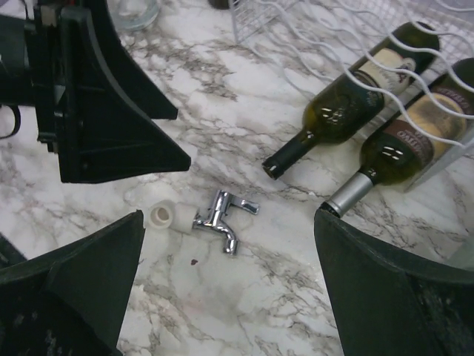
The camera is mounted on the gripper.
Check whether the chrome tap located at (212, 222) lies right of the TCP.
Nope.

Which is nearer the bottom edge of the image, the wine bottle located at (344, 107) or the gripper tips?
The gripper tips.

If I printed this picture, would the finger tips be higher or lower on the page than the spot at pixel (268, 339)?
Higher.

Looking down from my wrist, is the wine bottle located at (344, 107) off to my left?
Nope.

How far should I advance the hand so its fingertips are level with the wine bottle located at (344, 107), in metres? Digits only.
0.229

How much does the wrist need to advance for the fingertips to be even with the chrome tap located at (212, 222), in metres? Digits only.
0.123

